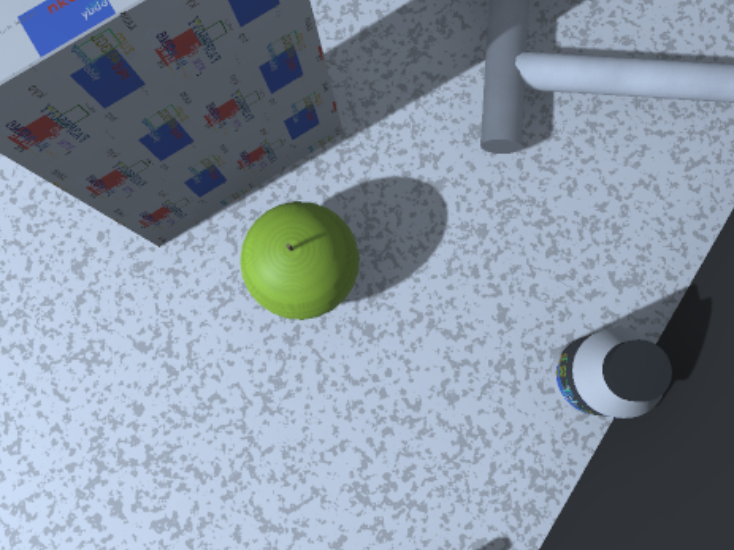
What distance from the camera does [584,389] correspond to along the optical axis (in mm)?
361

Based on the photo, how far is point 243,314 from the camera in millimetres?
449

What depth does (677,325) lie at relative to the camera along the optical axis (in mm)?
410

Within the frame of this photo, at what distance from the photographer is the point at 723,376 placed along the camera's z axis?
305mm

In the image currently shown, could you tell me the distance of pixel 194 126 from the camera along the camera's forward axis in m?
0.35

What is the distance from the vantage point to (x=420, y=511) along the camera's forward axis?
0.42m

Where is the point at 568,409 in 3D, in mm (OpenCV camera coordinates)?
(126, 83, 427)

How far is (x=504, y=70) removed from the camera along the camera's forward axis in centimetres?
43.9

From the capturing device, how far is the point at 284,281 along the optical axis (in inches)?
15.25

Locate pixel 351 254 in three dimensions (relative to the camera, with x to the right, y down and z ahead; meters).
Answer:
(-0.009, -0.012, 0.402)

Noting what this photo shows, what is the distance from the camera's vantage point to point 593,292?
438mm

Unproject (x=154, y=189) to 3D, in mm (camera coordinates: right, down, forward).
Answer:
(-118, -48, 384)
